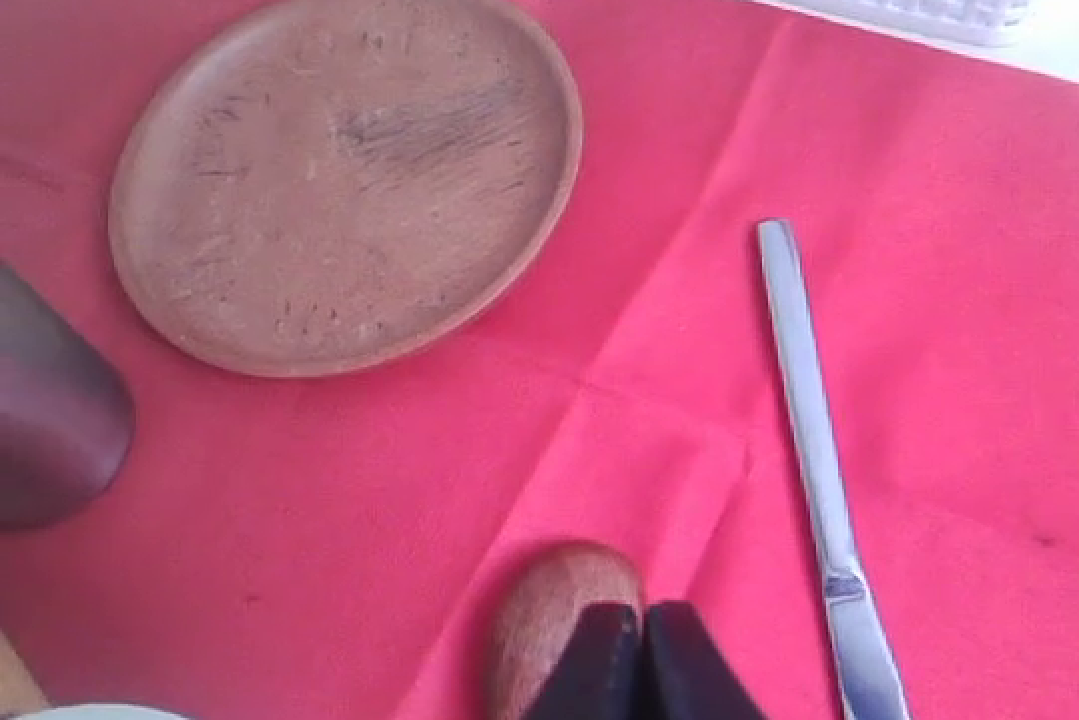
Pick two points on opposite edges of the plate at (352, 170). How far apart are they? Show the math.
Actual size: about 15.1 cm
Edges: (115, 268), (573, 85)
Size in pixels = sqrt((573 - 115)^2 + (268 - 85)^2) = 493 px
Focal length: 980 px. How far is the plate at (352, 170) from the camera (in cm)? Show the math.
Depth = focal length * actual size / size in pixels = 980 * 15.1 / 493 = 30.0 cm
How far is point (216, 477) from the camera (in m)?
0.283
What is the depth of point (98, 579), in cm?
27.5
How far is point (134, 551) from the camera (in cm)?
27.7
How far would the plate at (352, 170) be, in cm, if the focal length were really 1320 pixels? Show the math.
Depth = focal length * actual size / size in pixels = 1320 * 15.1 / 493 = 40.4 cm
